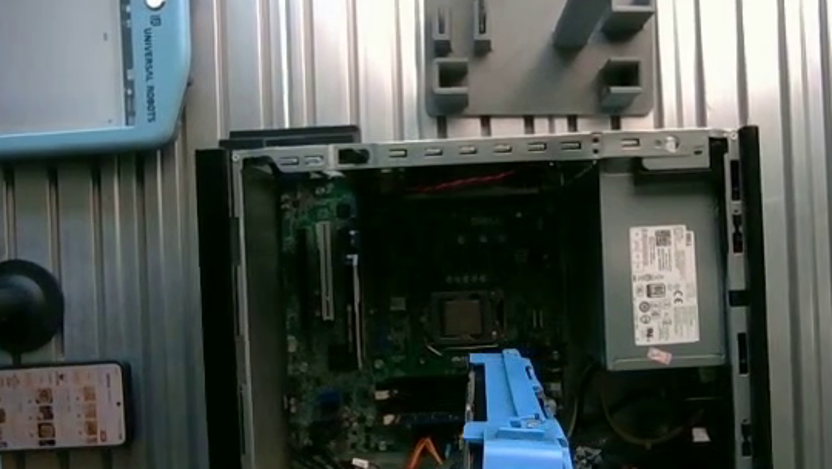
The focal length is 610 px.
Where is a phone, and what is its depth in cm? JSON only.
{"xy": [42, 404], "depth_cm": 53.6}
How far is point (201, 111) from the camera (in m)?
0.550
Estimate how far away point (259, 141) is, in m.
0.400
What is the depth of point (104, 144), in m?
0.512
